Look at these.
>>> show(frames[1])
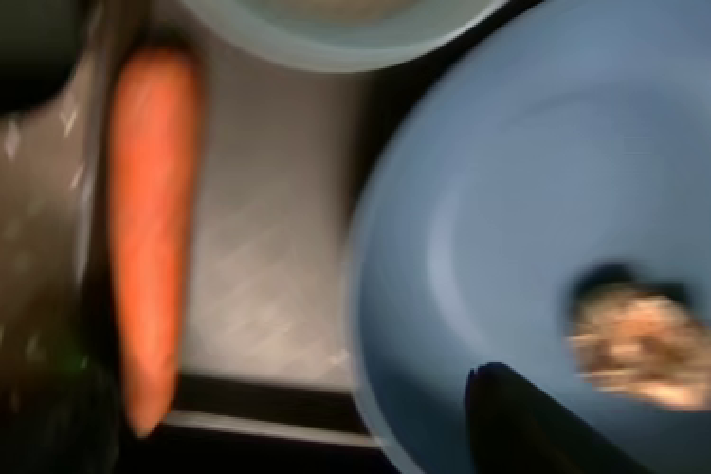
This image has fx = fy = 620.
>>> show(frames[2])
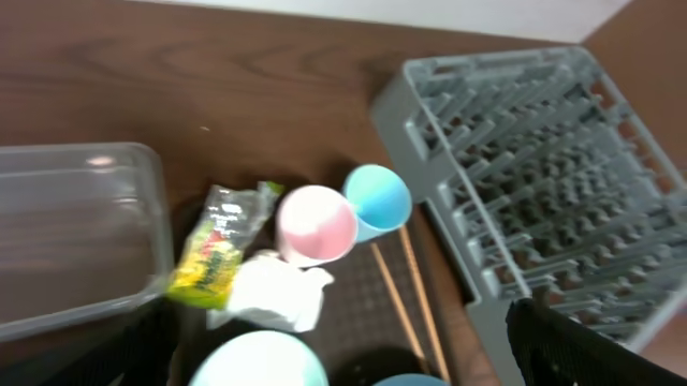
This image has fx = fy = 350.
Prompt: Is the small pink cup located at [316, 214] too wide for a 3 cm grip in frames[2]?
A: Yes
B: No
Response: A

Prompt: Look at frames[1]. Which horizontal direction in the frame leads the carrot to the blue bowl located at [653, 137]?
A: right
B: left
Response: A

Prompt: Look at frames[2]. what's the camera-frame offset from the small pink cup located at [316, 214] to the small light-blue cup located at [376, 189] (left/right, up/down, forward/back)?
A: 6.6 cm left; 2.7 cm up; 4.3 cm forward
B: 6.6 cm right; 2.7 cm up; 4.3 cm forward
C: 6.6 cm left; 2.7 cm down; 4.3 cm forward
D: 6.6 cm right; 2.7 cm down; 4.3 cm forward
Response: B

